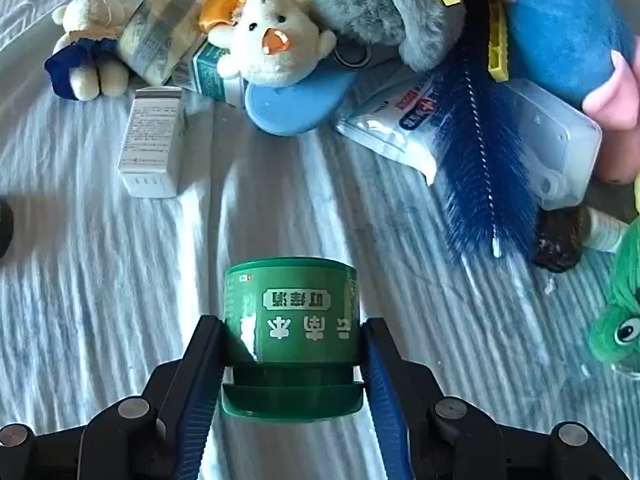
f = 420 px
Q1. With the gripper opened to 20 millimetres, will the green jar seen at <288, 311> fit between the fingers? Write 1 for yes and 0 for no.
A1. 0

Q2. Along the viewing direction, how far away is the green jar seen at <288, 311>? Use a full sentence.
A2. From the viewpoint of this photo, the green jar seen at <288, 311> is 105 millimetres away.

